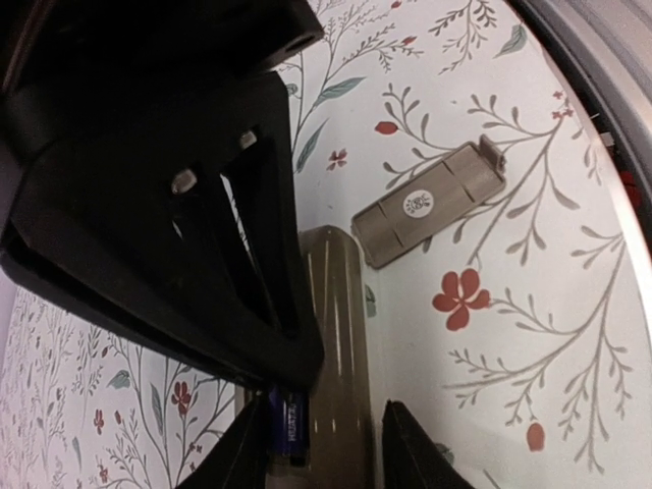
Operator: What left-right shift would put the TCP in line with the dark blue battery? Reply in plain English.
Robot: 1.0 cm left, more or less.
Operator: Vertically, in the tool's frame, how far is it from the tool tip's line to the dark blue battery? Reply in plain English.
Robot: Roughly 0.9 cm up.
